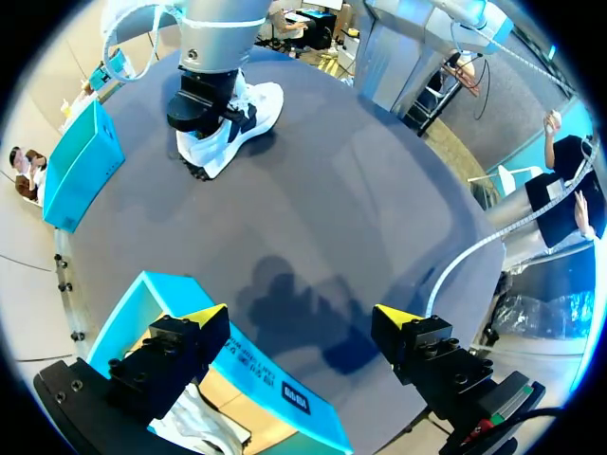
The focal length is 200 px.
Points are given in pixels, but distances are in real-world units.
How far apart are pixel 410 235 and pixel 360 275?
141 millimetres

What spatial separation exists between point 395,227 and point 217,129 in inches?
15.63

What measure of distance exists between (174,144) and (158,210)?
6.92 inches

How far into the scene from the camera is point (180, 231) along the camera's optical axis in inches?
13.24

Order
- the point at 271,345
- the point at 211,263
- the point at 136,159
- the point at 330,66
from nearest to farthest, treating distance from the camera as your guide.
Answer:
1. the point at 271,345
2. the point at 211,263
3. the point at 136,159
4. the point at 330,66

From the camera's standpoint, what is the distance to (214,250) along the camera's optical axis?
13.16 inches

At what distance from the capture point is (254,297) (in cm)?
32.1

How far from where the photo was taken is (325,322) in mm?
319

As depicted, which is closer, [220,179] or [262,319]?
[262,319]

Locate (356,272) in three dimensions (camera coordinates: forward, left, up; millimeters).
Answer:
(346, -97, -73)

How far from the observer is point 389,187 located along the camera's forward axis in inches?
15.66

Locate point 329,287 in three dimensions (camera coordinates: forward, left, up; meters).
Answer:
(0.336, -0.048, -0.096)

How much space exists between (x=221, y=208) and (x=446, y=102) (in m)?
1.351

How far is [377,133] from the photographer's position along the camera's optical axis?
1.433 ft

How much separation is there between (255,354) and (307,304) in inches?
4.80

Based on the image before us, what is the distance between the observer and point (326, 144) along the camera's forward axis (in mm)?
411

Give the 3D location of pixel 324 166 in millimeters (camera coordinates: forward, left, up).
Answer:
(396, -47, 135)

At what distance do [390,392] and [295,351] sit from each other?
234 mm

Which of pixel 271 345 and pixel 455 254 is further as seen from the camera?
pixel 455 254

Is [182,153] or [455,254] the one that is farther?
[455,254]

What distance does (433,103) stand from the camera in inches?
51.19

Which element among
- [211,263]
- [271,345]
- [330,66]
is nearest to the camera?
[271,345]

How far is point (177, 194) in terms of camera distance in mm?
354
